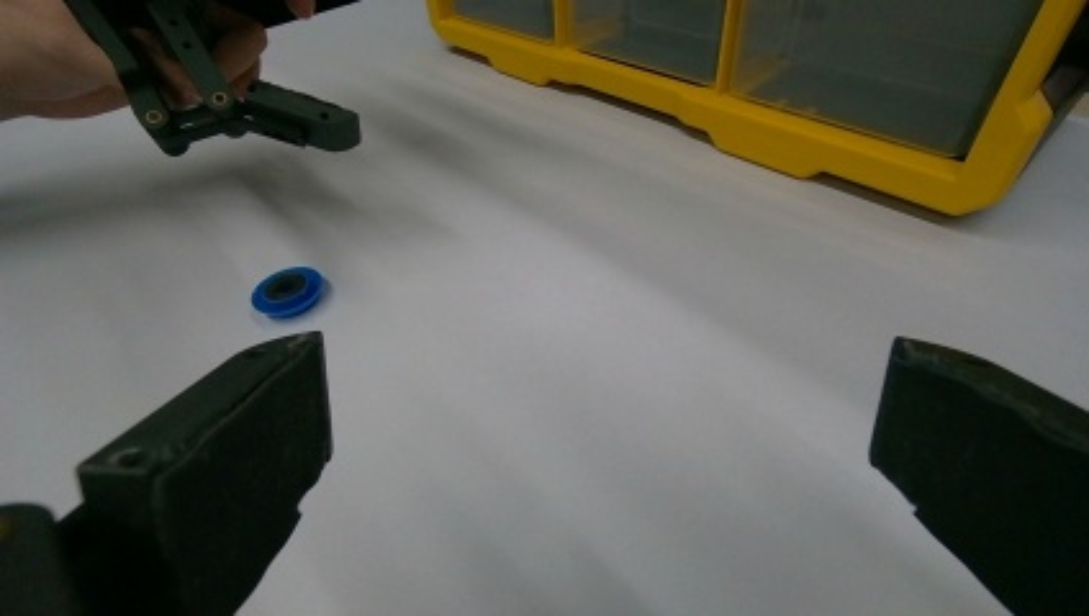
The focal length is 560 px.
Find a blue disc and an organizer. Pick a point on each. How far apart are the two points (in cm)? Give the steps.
Blue disc: pixel (286, 296), depth ≈ 23.2 cm
Organizer: pixel (879, 93), depth ≈ 24.3 cm
Gap in the image plane ≈ 27.0 cm
Depth gap = 24.3 − 23.2 = 1.1 cm
Total distance = √(gap in the image plane² + depth gap²) = √(27.0² + 1.1²) = 27.0 cm
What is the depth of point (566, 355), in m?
0.206
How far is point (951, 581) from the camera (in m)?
0.140
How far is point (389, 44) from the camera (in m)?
0.476
